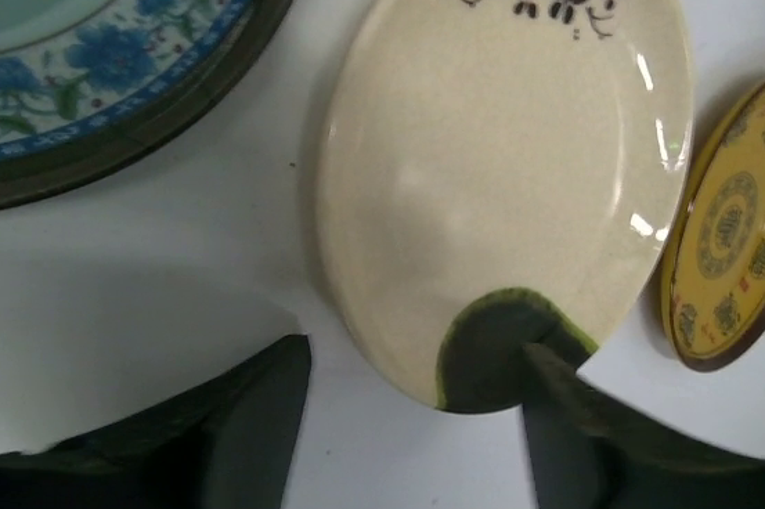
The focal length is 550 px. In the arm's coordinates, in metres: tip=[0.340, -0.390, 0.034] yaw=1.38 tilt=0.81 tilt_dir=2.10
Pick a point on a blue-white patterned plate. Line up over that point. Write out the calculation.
Blue-white patterned plate: pixel (96, 58)
Spot straight below the gripper: (377, 332)
Offset right in the image ≈ -0.059 m
Offset up in the image ≈ 0.074 m
Image right, in the arm's axes = (cos(yaw), sin(yaw)) = (cos(1.38), sin(1.38)) = (0.190, 0.982)
Image up, in the arm's axes = (-sin(yaw), cos(yaw)) = (-0.982, 0.190)
Move = offset right * image right + offset up * image up = -0.059 * (0.190, 0.982) + 0.074 * (-0.982, 0.190) = (-0.084, -0.044) m
Goal = tip + move = (0.340, -0.390) + (-0.084, -0.044) = (0.256, -0.434) m
Length of the move = sqrt((-0.084)^2 + (-0.044)^2) = 0.095 m
Lined up to begin with (within 0.02 m)? 0.095 >= 0.02, so no
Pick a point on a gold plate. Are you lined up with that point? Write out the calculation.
Gold plate: pixel (757, 192)
Spot straight below the gripper: (377, 332)
Offset right in the image ≈ 0.227 m
Offset up in the image ≈ 0.015 m
Image right, in the arm's axes = (cos(yaw), sin(yaw)) = (cos(1.38), sin(1.38)) = (0.190, 0.982)
Image up, in the arm's axes = (-sin(yaw), cos(yaw)) = (-0.982, 0.190)
Move = offset right * image right + offset up * image up = 0.227 * (0.190, 0.982) + 0.015 * (-0.982, 0.190) = (0.028, 0.226) m
Goal = tip + move = (0.340, -0.390) + (0.028, 0.226) = (0.368, -0.164) m
Length of the move = sqrt(0.028^2 + 0.226^2) = 0.228 m
Lined up (within 0.02 m)? 0.228 >= 0.02, so no
